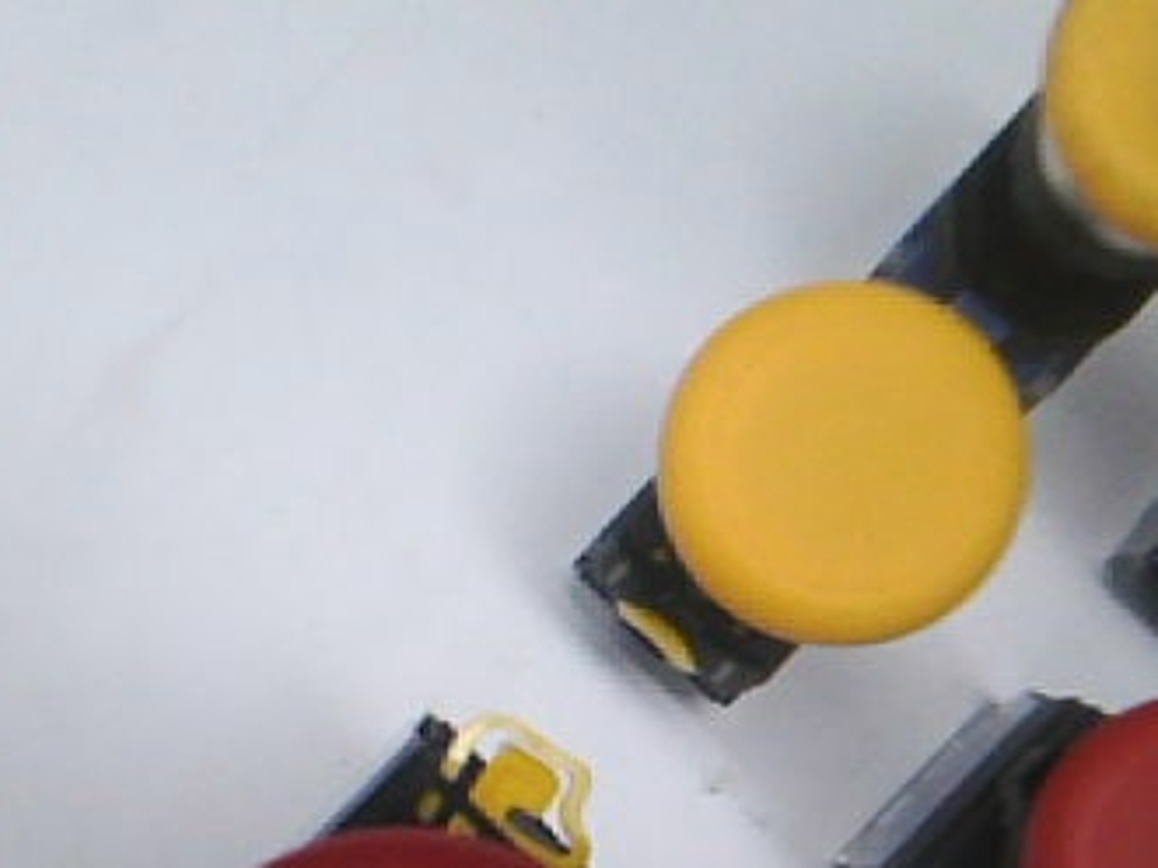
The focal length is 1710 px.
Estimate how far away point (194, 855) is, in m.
0.25
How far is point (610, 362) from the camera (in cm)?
25.9
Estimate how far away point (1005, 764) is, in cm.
21.8
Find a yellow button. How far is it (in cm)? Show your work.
Position in the image: (841, 456)
Opposite edges: (662, 462), (1026, 462)
Span in pixels = 1026 - 662 = 364 px
True span: about 3.8 cm
Distance from the camera = focal length * true span / span in pixels = 1710 * 3.8 / 364 = 17.9 cm
